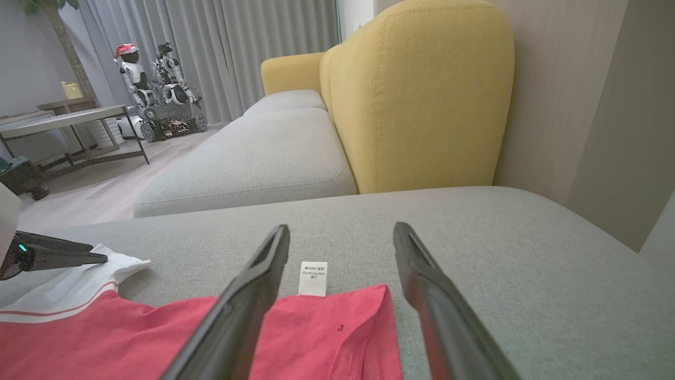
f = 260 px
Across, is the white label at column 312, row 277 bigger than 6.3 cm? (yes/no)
no
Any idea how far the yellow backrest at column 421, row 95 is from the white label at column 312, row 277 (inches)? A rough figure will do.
16 in
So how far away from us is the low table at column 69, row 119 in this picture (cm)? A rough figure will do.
165 cm
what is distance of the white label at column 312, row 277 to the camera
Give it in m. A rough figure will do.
0.25 m
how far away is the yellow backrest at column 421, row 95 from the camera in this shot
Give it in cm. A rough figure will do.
49 cm
